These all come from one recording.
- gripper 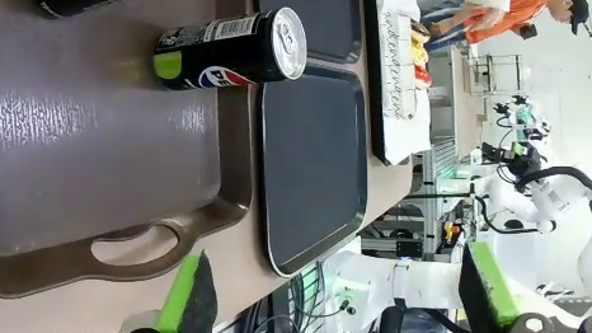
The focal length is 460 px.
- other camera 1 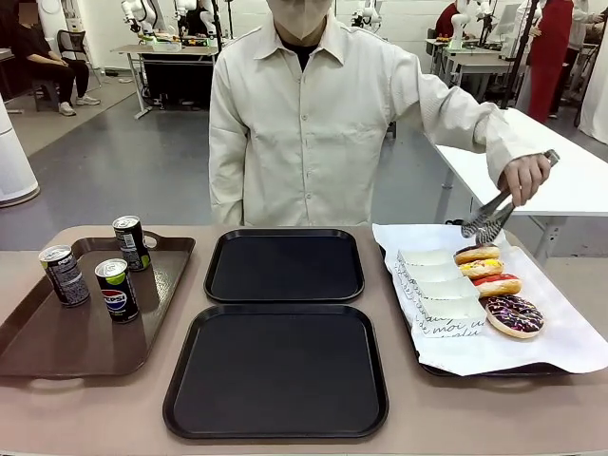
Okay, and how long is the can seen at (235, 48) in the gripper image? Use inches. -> 4.8 inches
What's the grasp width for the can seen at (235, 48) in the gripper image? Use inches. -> 1.9 inches
